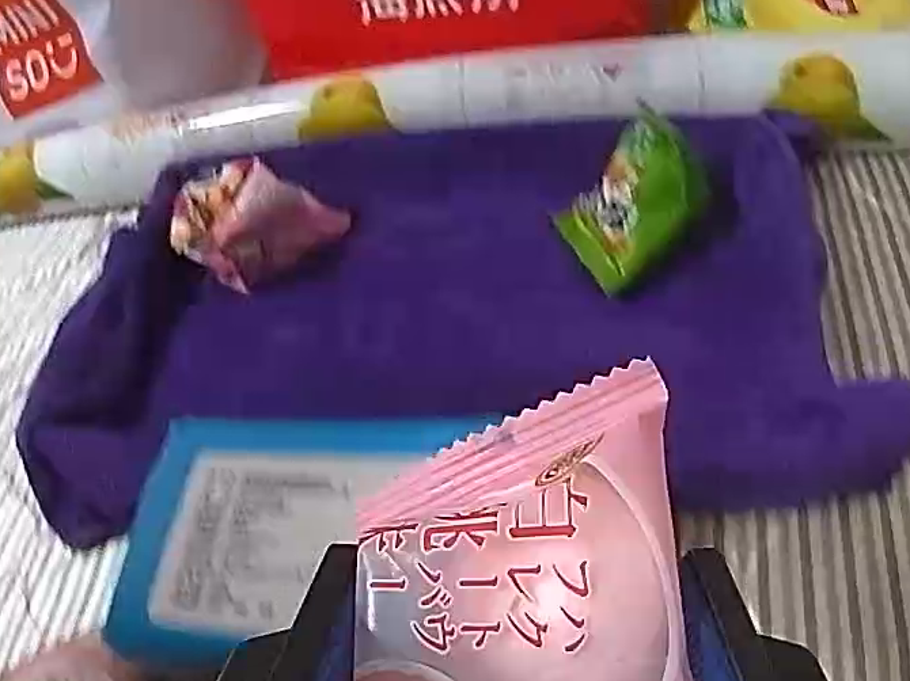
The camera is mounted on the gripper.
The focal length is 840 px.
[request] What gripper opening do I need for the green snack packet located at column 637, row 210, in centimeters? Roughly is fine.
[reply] 5
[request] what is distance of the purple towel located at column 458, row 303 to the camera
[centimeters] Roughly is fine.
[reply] 38
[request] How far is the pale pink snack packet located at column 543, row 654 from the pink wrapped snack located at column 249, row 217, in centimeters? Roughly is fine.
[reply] 34
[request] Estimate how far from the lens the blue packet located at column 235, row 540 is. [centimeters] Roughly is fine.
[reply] 25
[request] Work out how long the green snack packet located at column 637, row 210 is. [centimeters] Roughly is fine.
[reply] 7
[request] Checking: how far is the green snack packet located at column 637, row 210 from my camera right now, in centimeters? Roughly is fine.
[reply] 36
